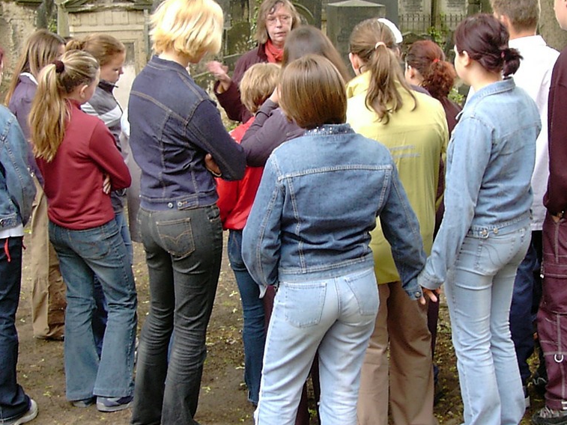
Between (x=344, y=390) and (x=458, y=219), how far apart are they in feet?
2.64

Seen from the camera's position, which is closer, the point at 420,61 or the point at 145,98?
the point at 145,98

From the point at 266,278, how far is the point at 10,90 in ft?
8.14

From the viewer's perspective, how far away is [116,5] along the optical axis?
1057 cm

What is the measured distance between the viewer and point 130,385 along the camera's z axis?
4657 mm

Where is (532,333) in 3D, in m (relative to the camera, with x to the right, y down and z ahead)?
(1.24, 0.60, 4.42)

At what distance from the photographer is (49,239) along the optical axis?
4782 mm

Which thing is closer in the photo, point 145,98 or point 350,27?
point 145,98

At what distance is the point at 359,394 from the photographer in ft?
12.3

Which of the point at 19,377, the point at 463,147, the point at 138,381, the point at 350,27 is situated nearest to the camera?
the point at 463,147

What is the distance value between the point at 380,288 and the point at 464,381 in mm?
537

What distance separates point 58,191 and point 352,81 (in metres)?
1.55

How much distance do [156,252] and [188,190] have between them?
12.4 inches

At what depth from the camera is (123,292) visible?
4.56 m

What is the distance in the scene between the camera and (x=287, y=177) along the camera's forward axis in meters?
3.18

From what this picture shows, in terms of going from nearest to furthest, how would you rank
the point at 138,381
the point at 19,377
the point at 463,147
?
the point at 463,147 → the point at 138,381 → the point at 19,377

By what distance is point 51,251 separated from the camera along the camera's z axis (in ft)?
18.3

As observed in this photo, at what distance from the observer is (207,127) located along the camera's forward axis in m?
3.69

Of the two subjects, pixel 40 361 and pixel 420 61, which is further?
pixel 40 361

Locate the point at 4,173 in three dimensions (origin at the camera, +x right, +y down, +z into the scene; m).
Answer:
(-1.32, -0.19, 4.23)

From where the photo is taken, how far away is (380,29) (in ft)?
13.3

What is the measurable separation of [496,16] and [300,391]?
1.95 meters

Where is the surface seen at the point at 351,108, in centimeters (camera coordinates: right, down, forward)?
(29, -44, 379)
